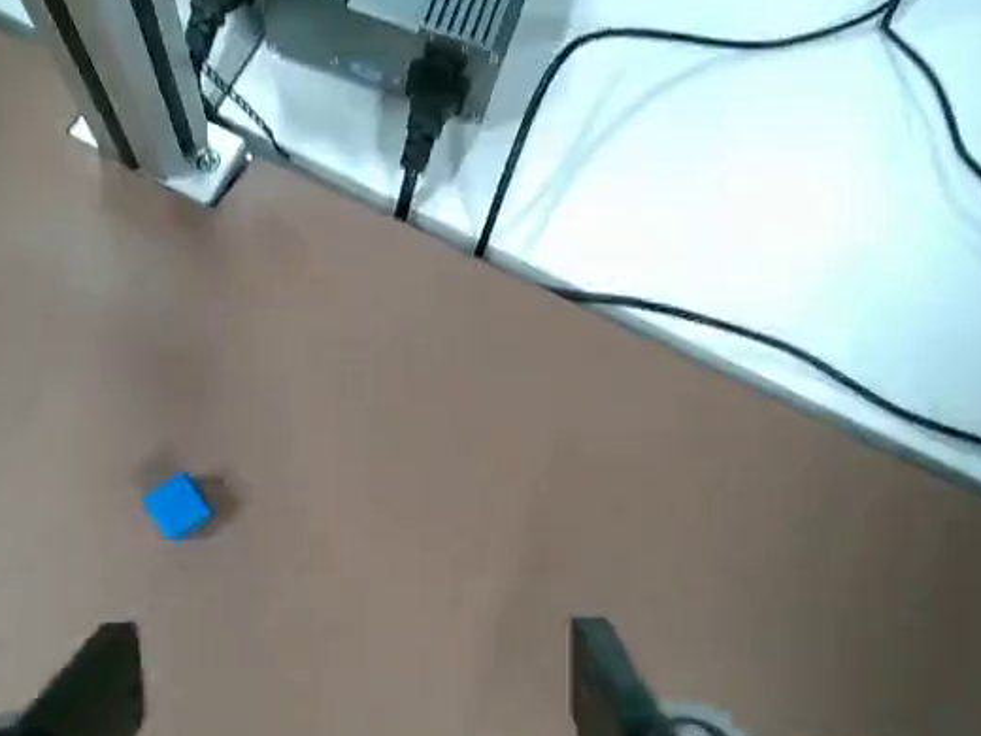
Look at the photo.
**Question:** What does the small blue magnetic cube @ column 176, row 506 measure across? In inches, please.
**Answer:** 0.8

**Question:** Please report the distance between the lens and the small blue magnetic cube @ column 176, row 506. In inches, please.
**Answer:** 12.0

